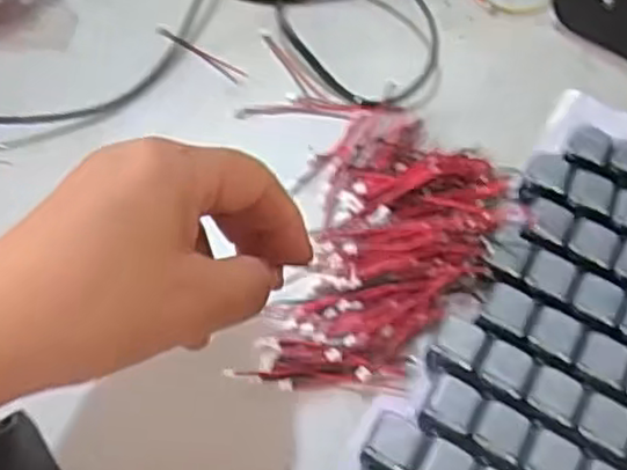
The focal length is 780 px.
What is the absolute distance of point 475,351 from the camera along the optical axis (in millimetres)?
311

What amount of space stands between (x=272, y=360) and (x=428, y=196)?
0.099 m

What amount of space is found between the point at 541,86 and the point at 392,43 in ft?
0.254

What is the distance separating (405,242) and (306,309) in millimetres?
50

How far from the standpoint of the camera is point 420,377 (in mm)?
315

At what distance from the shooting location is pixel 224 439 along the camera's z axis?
0.306 meters

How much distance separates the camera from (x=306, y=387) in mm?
317

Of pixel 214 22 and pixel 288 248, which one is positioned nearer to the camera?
pixel 288 248

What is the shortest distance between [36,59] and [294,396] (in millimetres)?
219

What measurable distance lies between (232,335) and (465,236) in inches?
4.19

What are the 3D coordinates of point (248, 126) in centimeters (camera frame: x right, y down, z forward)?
(-3.2, -5.3, 37.7)

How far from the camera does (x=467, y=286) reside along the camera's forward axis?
1.108 feet

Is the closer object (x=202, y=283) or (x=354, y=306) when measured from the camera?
(x=202, y=283)

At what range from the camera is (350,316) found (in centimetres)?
32.4

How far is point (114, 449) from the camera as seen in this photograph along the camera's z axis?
29.8cm

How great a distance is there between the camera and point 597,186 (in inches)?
13.80

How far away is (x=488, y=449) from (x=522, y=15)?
237mm

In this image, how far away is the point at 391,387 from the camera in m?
0.317

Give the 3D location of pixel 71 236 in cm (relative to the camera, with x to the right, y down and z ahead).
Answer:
(-6.9, 0.1, 21.8)

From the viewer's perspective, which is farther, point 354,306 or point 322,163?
point 322,163

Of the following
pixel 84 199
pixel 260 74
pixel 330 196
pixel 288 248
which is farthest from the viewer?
pixel 260 74

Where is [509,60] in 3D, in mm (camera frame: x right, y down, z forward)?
(100, -90, 404)

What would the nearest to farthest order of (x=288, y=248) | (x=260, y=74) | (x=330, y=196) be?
(x=288, y=248)
(x=330, y=196)
(x=260, y=74)
